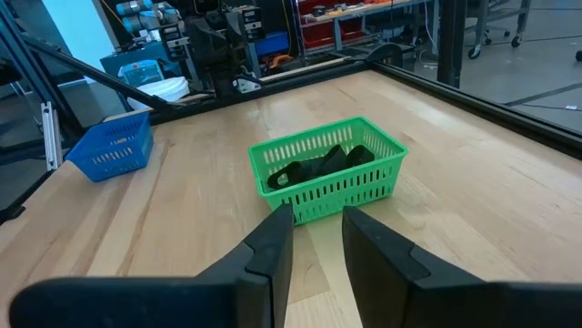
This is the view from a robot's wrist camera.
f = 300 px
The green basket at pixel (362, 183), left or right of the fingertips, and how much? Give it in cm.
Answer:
For the green basket at pixel (362, 183): 5.9 cm to the right.
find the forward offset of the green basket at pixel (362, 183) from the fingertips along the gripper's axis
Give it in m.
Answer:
Still 0.175 m.
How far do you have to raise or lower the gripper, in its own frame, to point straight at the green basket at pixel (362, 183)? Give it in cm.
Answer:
For the arm to point straight at the green basket at pixel (362, 183), its up/down shift in the tool frame is 6.4 cm down.
